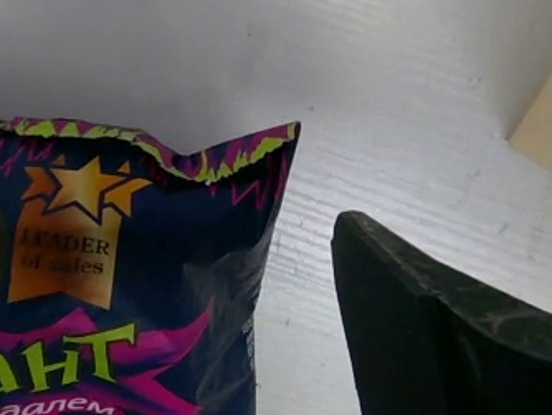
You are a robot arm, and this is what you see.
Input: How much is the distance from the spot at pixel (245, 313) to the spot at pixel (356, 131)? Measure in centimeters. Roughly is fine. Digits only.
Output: 7
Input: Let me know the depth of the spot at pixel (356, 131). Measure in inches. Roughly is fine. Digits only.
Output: 9
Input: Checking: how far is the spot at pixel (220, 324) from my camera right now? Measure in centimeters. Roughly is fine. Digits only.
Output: 18
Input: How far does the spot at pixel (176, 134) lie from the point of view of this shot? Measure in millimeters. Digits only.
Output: 217
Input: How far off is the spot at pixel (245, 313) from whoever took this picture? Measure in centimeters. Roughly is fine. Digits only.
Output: 19
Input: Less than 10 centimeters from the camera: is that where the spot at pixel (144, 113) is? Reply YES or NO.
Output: NO
